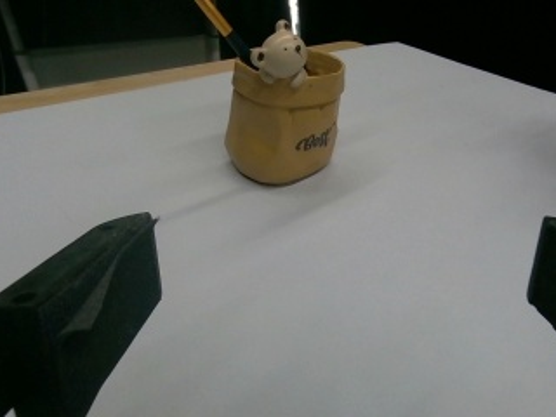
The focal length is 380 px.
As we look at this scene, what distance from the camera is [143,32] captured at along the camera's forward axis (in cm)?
157.4

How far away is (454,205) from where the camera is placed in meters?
0.265

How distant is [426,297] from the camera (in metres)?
0.198

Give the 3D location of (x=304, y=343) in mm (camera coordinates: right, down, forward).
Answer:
(13, 63, 174)

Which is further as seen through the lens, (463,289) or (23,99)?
(23,99)

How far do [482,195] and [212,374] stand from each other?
0.232m

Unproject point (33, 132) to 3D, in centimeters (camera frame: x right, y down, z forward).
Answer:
(-19.6, -6.1, 31.9)

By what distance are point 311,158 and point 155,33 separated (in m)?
1.590

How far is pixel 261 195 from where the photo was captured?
26.5 centimetres

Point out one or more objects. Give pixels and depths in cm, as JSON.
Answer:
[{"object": "bear", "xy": [280, 52], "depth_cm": 21.1}]

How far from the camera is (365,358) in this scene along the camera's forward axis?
169 mm

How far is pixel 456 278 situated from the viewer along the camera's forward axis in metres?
0.210

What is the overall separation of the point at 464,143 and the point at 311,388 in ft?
0.933

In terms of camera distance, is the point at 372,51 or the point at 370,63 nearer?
the point at 370,63

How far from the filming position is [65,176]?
0.895ft

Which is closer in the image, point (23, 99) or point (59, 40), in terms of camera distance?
point (23, 99)

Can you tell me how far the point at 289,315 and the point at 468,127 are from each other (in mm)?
300

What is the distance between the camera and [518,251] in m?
0.230
